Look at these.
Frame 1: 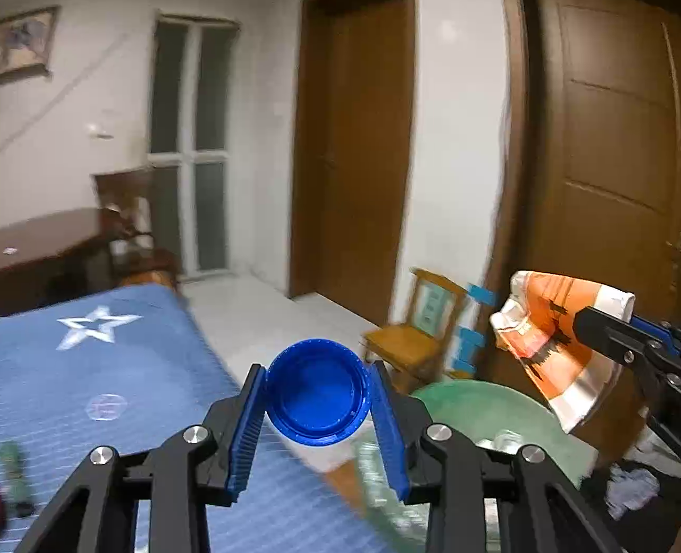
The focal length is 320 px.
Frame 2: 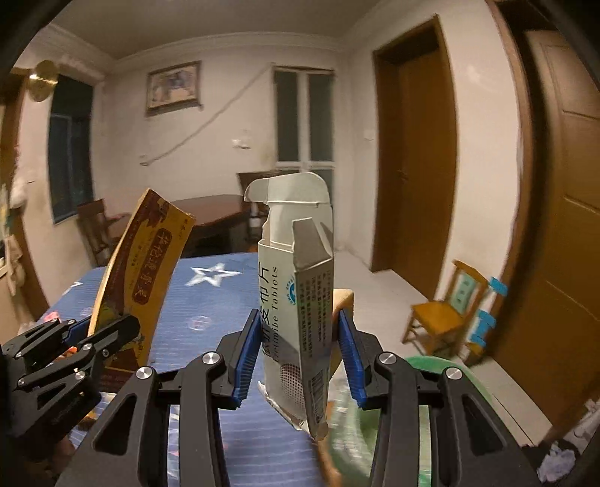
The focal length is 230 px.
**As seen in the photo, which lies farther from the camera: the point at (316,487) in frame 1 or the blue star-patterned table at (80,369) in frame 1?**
blue star-patterned table at (80,369) in frame 1

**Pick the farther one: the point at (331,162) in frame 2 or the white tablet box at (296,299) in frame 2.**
point at (331,162) in frame 2

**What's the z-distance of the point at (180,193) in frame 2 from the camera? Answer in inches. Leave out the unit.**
80.5

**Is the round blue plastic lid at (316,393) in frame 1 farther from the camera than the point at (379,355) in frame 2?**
yes

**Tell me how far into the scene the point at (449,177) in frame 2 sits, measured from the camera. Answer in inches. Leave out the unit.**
51.2

